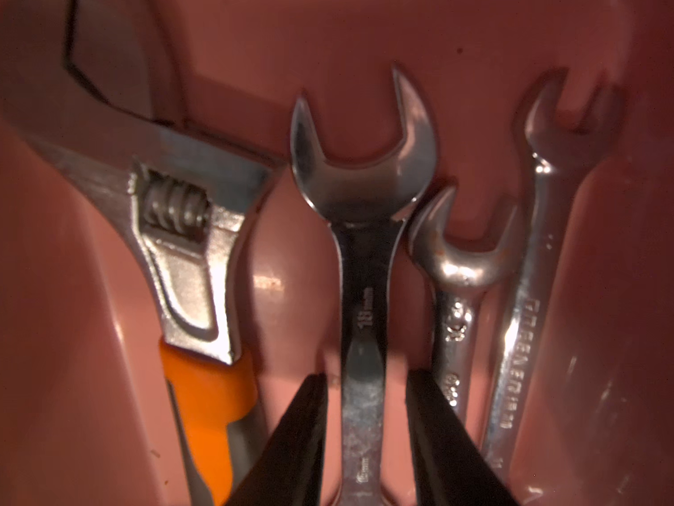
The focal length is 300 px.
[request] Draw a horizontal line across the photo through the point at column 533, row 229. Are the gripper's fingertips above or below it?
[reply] In the photo, the gripper's fingertips are below the point at column 533, row 229.
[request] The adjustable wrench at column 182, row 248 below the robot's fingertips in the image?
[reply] No.
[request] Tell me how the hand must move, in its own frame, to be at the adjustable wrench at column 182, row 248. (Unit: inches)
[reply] 2 inches to the left, 2 inches up and 0 inches back, relative to the hand.
